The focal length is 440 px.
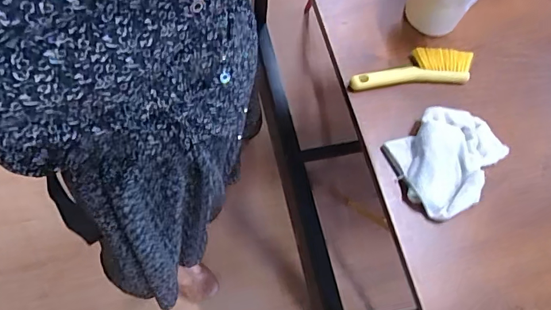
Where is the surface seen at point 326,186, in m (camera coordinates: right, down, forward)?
(0.160, 0.099, 1.374)

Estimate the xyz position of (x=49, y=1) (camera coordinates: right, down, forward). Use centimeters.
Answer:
(-10.9, -7.4, 22.0)

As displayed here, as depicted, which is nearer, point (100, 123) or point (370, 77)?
point (100, 123)

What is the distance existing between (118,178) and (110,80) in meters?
0.225

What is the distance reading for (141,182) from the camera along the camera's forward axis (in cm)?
51.3

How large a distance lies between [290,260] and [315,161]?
315 mm

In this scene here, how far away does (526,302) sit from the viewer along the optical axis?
2.147 ft

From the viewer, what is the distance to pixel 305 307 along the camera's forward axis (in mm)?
1290

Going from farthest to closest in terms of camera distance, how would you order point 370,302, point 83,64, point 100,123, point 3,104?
1. point 370,302
2. point 100,123
3. point 83,64
4. point 3,104

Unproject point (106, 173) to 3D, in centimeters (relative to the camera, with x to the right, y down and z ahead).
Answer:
(-17.9, 2.0, 47.6)

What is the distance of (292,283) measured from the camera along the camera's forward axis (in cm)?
131.9

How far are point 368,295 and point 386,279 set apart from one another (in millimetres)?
74

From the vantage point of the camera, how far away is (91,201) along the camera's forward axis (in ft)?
1.741

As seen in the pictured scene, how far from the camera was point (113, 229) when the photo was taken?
582 millimetres

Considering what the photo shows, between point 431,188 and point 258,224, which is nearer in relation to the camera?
point 431,188

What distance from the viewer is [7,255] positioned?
1.269 meters

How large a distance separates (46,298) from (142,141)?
1074 mm

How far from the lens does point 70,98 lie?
264 mm

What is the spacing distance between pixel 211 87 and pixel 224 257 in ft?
3.124

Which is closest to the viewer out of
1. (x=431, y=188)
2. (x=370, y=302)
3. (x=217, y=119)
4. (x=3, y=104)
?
(x=3, y=104)

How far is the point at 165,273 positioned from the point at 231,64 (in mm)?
391

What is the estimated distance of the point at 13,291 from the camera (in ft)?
4.053

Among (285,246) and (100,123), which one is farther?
(285,246)
